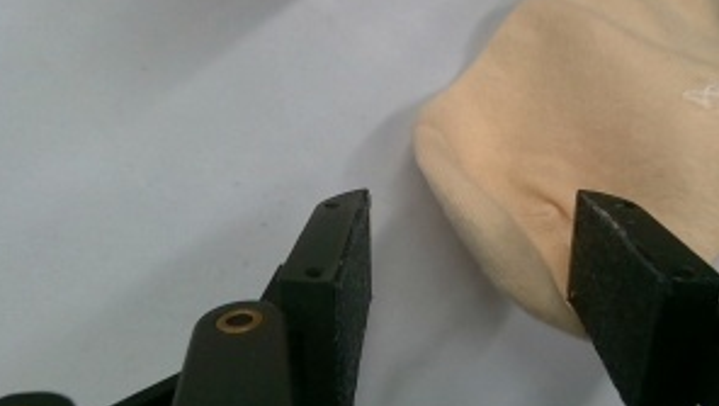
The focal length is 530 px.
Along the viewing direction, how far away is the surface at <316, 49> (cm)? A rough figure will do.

14 cm

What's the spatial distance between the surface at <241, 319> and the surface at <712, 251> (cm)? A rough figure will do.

11 cm

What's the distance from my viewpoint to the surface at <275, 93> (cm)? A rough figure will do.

14 cm

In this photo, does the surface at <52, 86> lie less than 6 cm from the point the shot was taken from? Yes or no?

no

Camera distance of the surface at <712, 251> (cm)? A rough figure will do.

12 cm

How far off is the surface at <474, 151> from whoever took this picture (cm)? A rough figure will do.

12 cm

